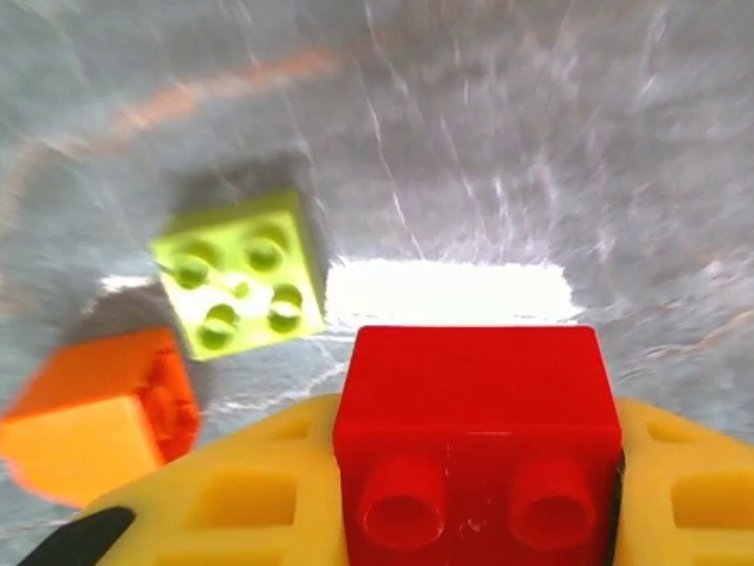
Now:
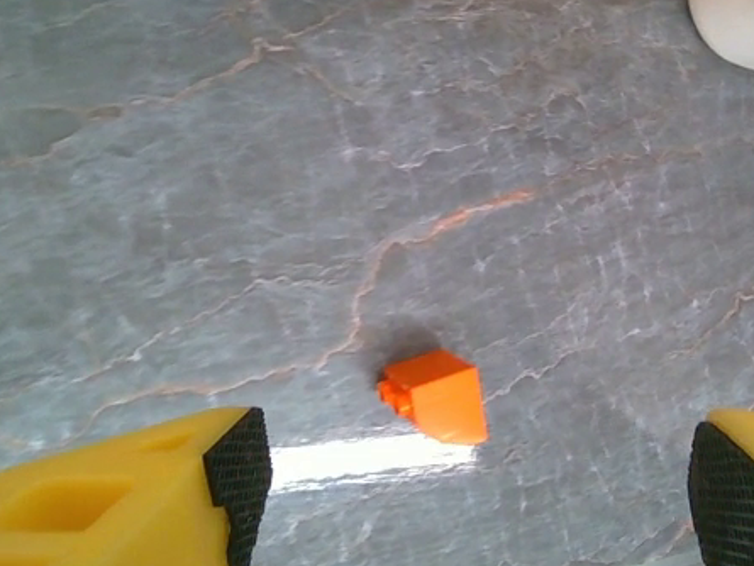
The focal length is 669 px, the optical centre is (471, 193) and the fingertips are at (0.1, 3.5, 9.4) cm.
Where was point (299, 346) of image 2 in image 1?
out of view
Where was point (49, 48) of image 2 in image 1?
out of view
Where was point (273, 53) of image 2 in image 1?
out of view
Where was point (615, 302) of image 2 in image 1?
[532, 261]
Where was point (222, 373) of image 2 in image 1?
out of view
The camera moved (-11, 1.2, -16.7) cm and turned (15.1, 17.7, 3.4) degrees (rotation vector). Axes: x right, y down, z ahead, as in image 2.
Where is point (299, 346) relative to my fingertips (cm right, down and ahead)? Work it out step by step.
Match in image 1: out of view, so can't triangulate
Estimated depth ≈ 26.4 cm
Right of the camera = (x - centre x) · depth / focal length = (299 - 471) · 26.4 / 669 = -6.8 cm
Down from the camera = (y - centre y) · depth / focal length = (346 - 193) · 26.4 / 669 = 6.0 cm
From the fingertips = (right, down, depth) - fingertips = (-6.8, 6.0, 26.4) - (0.1, 3.5, 9.4) = (-6.9, 2.5, 17.0) cm
Between the fingers? no
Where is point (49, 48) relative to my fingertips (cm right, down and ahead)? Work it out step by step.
Match in image 1: out of view, so can't triangulate
Estimated depth ≈ 22.2 cm
Right of the camera ≈ -14.2 cm
Down from the camera ≈ -4.9 cm
From the fingertips = (right, down, depth) - fingertips = (-14.2, -4.9, 22.2) - (0.1, 3.5, 9.4) = (-14.3, -8.4, 12.8) cm
Between the fingers? no
